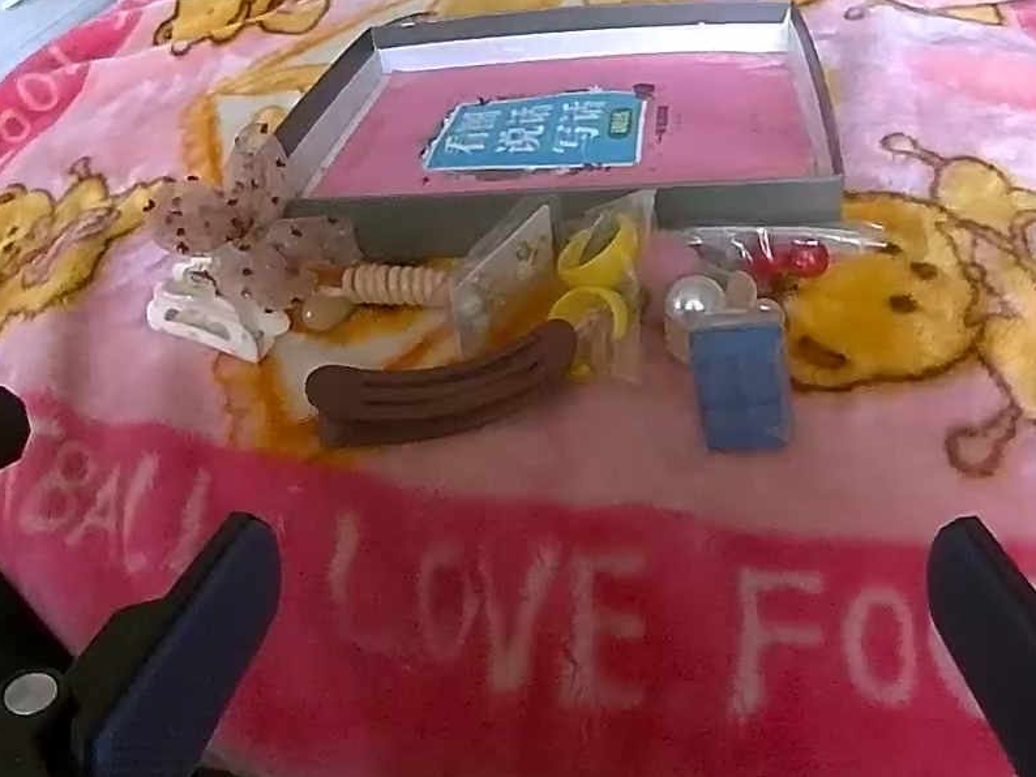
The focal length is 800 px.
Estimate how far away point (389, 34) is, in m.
0.544
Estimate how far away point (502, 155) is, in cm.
44.5
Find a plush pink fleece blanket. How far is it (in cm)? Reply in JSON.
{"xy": [578, 643], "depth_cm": 23.4}
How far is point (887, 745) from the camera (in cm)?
20.0
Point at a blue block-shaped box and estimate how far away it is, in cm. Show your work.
Location: (737, 355)
Edge pixels: (696, 390), (789, 378)
Size in the image = sqrt((789 - 696)^2 + (390 - 378)^2) = 94 px
Physical size: about 3.1 cm
Depth = focal length * physical size / size in the image = 800 * 3.1 / 94 = 26.4 cm
